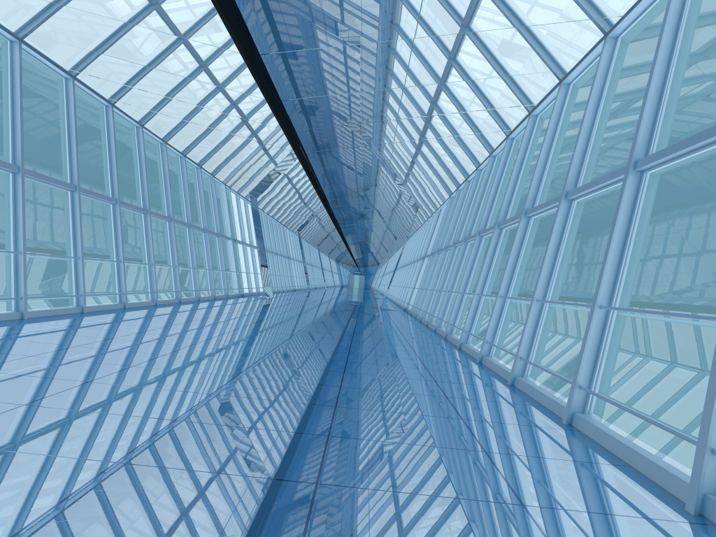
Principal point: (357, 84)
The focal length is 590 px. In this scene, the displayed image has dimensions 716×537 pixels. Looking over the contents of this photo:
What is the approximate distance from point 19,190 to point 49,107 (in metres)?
31.6

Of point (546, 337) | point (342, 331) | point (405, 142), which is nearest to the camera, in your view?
point (342, 331)

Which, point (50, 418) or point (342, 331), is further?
point (342, 331)

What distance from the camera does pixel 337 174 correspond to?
16.0 metres

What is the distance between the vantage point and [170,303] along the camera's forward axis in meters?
15.6

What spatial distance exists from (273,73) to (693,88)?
3802 cm

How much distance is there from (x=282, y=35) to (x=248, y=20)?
576 mm

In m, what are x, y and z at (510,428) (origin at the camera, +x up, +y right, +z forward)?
(-2.63, 1.16, 4.51)

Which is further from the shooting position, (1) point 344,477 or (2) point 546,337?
(2) point 546,337

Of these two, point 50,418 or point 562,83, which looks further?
point 562,83

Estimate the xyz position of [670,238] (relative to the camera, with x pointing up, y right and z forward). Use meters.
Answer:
(-8.09, 16.36, 30.96)

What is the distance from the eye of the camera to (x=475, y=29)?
7.43m

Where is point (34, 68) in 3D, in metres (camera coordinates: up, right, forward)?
(1.08, -21.94, 40.17)

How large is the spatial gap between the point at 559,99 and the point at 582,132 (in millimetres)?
2336

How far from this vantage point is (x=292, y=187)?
63.7 ft

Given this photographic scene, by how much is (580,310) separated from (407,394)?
2054cm

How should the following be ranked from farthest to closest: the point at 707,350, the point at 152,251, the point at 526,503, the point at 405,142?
1. the point at 707,350
2. the point at 152,251
3. the point at 405,142
4. the point at 526,503

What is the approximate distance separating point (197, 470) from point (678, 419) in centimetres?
3309

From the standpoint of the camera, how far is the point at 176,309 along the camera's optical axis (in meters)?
13.8

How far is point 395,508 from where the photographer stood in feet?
8.80

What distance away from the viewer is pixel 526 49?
329 inches

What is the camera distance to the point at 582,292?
23836mm

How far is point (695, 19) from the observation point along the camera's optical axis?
4144cm
